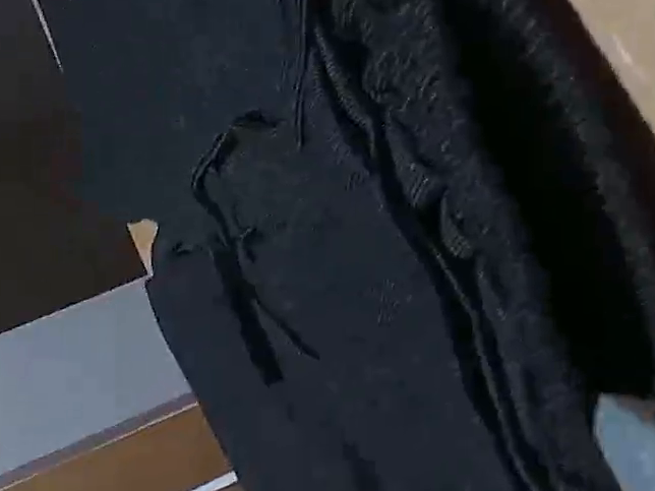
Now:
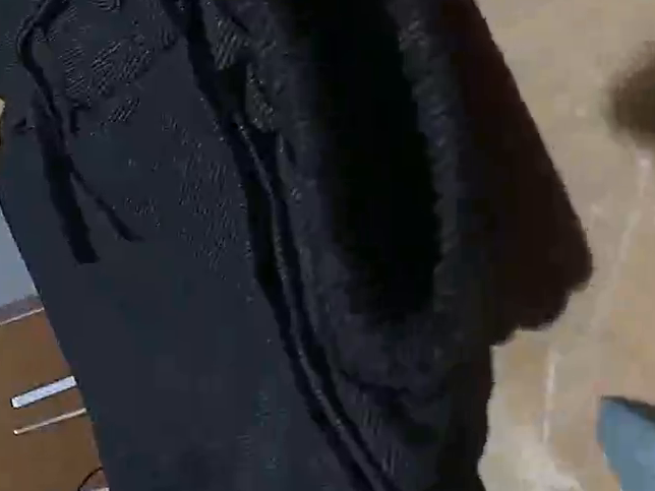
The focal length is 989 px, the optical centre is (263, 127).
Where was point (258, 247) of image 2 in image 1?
[464, 365]
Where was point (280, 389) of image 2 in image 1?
out of view
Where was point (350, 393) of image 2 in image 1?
out of view
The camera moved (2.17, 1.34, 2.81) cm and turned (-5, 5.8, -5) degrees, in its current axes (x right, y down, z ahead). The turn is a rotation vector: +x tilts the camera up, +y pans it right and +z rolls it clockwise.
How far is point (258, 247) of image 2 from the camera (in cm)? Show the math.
Same point in image 1: (464, 365)
Lens distortion: small
With the camera's turn undone = (464, 365) rotated by (5, -5.8, 5) degrees = (342, 284)
Disparity in x = 342 - 258 = 84 px
Pixels from centre = 342 - 263 = 79 px
Depth = (focal length * move right - pixels from centre * move ahead) / disparity = (989 * 2.17 - 79 * 2.81) / 84 = (2146.13 - 221.99) / 84 = 1924.14 / 84 = 22.9 cm
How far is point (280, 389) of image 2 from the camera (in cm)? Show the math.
Same point in image 1: out of view, so can't triangulate
Depth: about 23.4 cm
